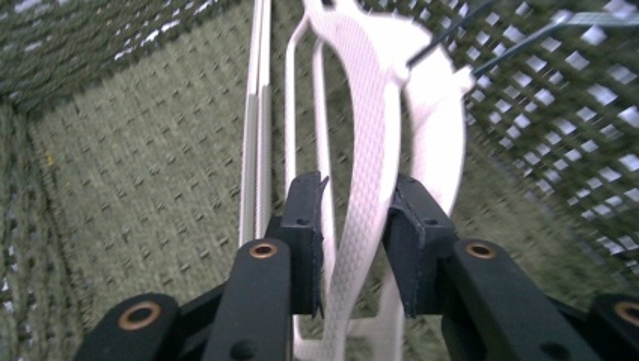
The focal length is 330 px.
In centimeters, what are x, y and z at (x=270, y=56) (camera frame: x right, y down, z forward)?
(-3.8, -9.5, 25.0)

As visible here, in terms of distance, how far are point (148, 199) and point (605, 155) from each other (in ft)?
0.818

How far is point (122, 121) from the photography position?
0.803ft

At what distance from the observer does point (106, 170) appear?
0.756 ft

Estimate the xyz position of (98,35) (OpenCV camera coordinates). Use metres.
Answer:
(-0.165, -0.109, 0.242)

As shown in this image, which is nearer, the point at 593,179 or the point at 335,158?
the point at 593,179

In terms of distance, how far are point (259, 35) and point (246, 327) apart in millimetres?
250

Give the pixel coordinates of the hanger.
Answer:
[360, 187]

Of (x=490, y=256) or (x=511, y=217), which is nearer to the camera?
(x=490, y=256)

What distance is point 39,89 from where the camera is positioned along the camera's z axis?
0.248 m

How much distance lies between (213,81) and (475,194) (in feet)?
0.652

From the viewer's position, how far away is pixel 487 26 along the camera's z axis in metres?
0.148

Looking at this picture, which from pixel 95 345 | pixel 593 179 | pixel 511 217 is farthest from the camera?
pixel 511 217

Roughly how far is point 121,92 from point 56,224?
0.108 m

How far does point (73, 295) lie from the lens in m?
0.197

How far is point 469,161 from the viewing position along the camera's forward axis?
197 millimetres

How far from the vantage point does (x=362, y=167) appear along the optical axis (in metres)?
0.090

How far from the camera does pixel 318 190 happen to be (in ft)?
0.311
